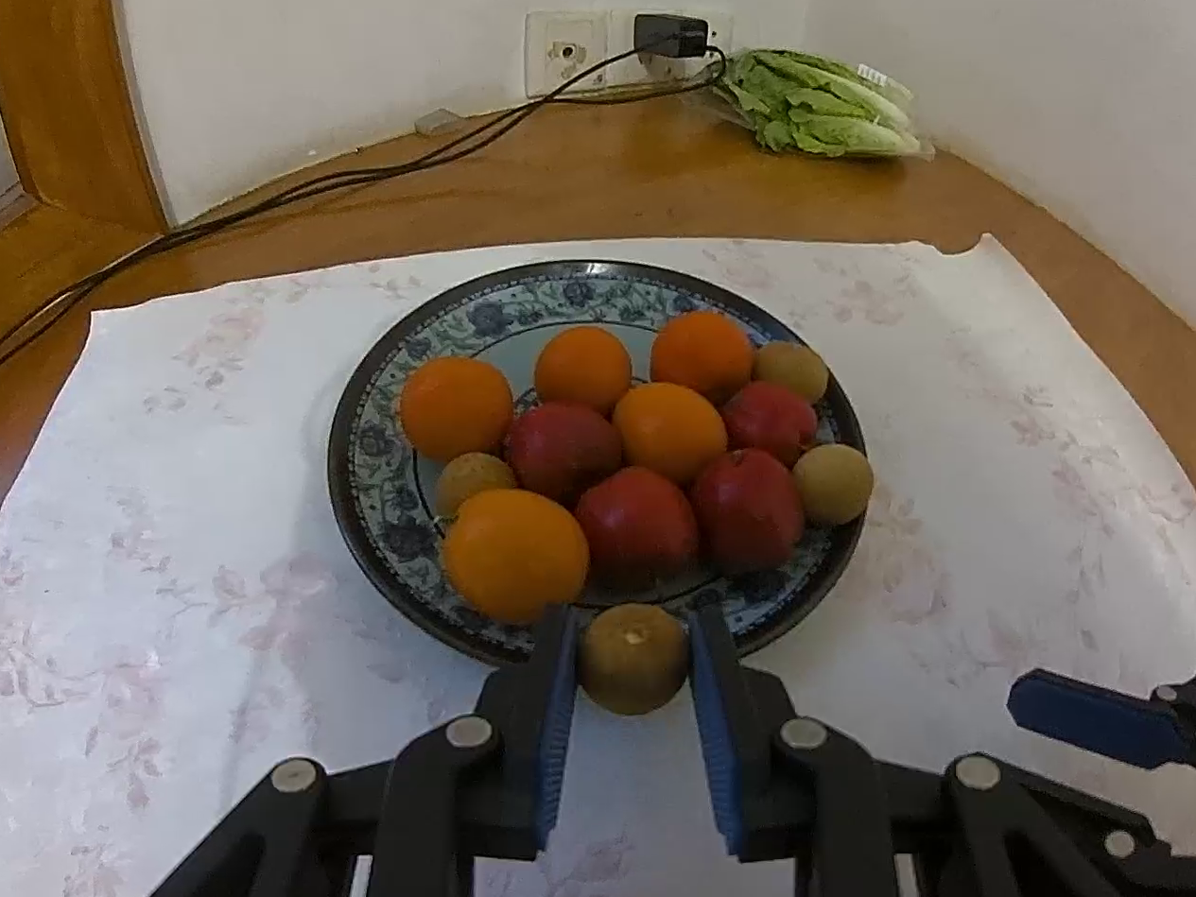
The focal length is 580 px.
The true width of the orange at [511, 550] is 35 mm.
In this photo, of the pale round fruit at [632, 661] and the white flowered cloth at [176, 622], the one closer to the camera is the pale round fruit.
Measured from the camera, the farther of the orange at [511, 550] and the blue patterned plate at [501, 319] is the blue patterned plate.
